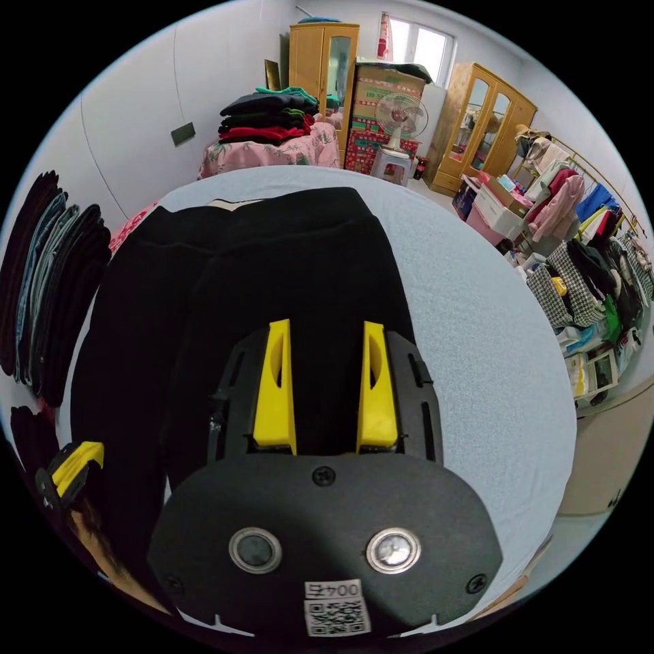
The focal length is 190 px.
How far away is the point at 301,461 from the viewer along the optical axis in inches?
1.92

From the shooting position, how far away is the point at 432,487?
0.04 m

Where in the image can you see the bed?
(477, 327)

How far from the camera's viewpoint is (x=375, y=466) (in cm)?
4.7

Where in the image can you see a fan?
[400, 120]

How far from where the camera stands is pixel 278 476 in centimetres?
4.5

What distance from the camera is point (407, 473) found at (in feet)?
0.15

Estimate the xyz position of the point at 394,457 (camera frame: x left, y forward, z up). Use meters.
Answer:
(-0.020, 0.049, -0.038)

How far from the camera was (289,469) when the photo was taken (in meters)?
0.05

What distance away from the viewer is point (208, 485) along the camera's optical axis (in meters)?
0.04

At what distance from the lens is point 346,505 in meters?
0.04
